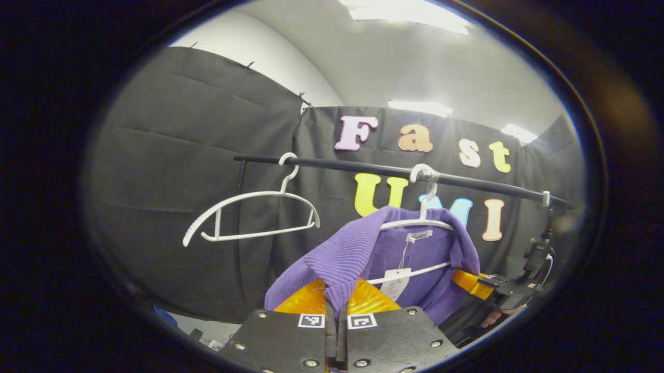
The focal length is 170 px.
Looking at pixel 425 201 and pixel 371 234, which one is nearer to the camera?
pixel 371 234

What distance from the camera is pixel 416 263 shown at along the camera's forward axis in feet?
0.739

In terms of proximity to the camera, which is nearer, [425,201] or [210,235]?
[425,201]

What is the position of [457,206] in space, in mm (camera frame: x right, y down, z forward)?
(748, 119, 776)

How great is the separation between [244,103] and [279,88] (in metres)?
0.415

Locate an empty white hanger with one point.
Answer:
(249, 217)

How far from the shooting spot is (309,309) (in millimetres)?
79

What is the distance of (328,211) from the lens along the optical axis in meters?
1.034

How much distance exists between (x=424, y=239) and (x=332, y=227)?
31.64 inches

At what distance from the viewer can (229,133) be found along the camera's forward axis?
827mm

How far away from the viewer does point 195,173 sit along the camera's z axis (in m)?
0.660

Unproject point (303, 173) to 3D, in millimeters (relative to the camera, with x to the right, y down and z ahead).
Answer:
(-189, -124, 1106)

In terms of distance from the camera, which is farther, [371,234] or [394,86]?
[394,86]

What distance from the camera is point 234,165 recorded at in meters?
0.881

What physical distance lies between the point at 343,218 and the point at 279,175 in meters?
0.571

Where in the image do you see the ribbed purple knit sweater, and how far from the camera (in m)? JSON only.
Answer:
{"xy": [358, 249], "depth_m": 0.150}

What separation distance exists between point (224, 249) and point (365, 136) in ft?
4.166

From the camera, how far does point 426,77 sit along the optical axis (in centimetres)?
155.0

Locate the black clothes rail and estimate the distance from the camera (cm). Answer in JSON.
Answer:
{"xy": [363, 166], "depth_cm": 28.5}

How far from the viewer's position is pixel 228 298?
0.741 metres
